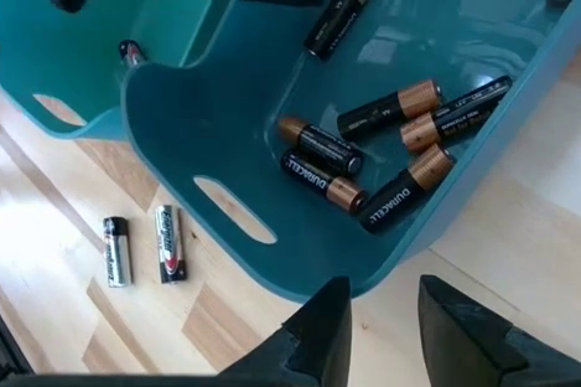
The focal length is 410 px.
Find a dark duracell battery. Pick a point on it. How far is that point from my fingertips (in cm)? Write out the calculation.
Where the fingertips would meet: at (379, 296), depth: about 10.9 cm
Dark duracell battery: at (460, 117), depth: about 16.8 cm
Forward = object depth - fingertip depth = 16.8 - 10.9 = 5.9 cm
Right of the fingertips: about 3.9 cm
Down from the fingertips: about -6.4 cm
Distance = sqrt(forward^2 + right^2 + down^2) = sqrt(5.9^2 + 3.9^2 + (-6.4)^2) = 9.5 cm
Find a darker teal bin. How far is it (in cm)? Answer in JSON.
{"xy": [205, 109], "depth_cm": 19.6}
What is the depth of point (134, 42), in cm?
28.3
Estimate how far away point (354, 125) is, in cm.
19.3
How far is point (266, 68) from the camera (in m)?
0.212
